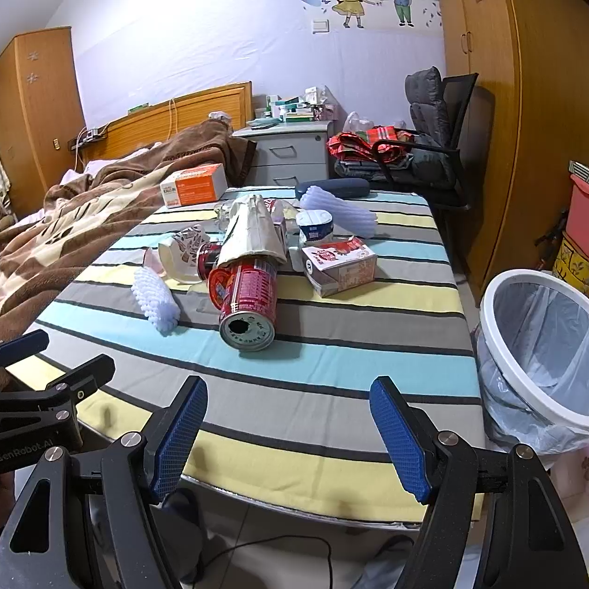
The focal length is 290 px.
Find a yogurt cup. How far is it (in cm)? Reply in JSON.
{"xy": [314, 226], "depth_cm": 31.6}
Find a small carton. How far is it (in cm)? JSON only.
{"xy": [339, 266], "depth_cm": 28.6}
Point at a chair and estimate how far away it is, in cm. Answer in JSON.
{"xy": [432, 135], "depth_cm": 74.9}
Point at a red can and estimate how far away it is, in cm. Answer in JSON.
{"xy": [247, 299], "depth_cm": 23.7}
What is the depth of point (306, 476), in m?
0.169
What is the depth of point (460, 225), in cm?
100.9
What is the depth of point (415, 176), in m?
0.811
